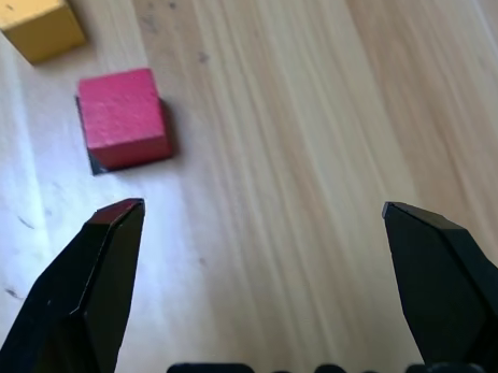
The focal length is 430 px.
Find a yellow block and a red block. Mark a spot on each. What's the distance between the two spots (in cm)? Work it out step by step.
Yellow block: at (30, 3), depth ≈ 23.2 cm
Red block: at (122, 116), depth ≈ 21.9 cm
Difference in the image plane ≈ 8.5 cm
Depth difference = 23.2 − 21.9 = 1.3 cm
Total distance = √(difference in the image plane² + depth difference²) = √(8.5² + 1.3²) = 8.6 cm
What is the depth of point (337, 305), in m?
0.24
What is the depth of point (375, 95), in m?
0.27
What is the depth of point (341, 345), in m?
0.23
